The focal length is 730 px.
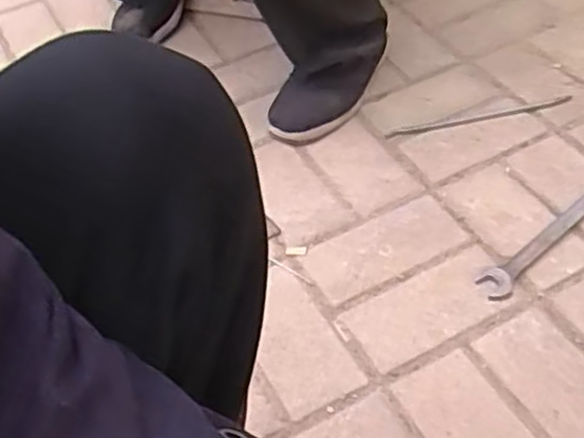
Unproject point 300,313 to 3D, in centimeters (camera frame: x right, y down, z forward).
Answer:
(1.0, 10.6, 81.0)

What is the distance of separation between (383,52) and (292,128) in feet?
0.69

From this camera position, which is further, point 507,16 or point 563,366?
point 507,16

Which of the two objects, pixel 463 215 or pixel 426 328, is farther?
pixel 463 215

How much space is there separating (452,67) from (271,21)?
332mm

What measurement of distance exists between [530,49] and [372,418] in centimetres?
68.1

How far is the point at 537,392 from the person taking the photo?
28.09 inches

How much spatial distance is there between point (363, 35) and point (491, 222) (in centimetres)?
31.8

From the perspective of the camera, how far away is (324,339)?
785mm

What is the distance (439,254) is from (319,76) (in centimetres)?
31.4

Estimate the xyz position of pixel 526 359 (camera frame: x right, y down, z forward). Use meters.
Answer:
(0.240, 0.144, 0.741)

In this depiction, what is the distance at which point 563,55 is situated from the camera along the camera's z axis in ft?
3.63

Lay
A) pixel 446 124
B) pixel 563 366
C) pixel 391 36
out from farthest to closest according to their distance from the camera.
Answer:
pixel 391 36, pixel 446 124, pixel 563 366

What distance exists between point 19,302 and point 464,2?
44.00 inches

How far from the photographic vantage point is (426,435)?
0.69 m

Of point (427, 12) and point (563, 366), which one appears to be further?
point (427, 12)

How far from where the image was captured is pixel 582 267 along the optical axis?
0.81 metres

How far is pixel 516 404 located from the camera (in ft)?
2.32

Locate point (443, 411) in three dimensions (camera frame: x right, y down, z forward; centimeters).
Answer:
(14.8, 18.8, 70.9)

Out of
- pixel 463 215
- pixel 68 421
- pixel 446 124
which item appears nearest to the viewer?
pixel 68 421

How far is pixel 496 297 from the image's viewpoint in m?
0.79

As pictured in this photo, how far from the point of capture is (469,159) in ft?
3.14

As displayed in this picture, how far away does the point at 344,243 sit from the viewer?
2.884 feet
